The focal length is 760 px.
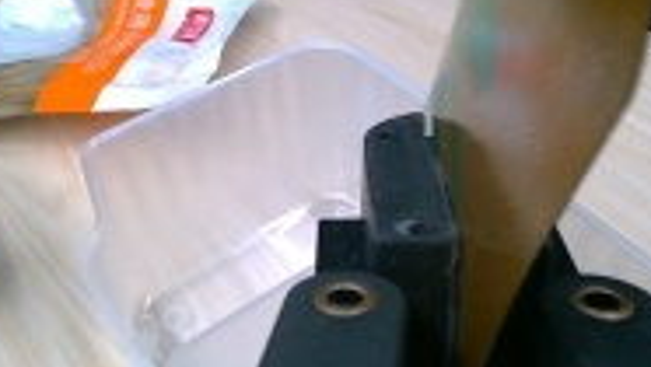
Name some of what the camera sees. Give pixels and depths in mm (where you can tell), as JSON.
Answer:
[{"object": "tub", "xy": [211, 207], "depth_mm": 360}, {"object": "packet", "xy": [540, 33]}]

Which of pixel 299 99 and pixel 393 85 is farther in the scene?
pixel 299 99

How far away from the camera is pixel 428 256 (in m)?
0.078

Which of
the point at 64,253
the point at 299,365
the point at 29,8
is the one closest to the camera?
the point at 299,365

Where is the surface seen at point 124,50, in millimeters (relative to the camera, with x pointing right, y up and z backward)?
(-123, 82, -466)

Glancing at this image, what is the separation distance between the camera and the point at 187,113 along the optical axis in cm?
32.6

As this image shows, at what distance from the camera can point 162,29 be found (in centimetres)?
49.0

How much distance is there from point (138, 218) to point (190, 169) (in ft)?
0.101

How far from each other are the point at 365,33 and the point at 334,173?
0.490 ft

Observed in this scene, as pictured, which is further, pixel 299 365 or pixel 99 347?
pixel 99 347

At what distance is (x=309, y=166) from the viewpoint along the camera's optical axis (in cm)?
38.2

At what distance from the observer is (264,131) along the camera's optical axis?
0.355 meters

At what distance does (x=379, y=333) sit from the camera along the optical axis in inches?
2.64

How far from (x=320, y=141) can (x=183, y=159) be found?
0.071 metres

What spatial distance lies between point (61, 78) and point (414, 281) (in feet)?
1.316

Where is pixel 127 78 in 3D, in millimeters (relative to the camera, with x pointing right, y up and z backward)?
(-113, 61, -436)

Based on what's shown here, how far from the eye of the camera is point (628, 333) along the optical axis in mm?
67

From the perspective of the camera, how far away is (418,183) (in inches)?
3.54
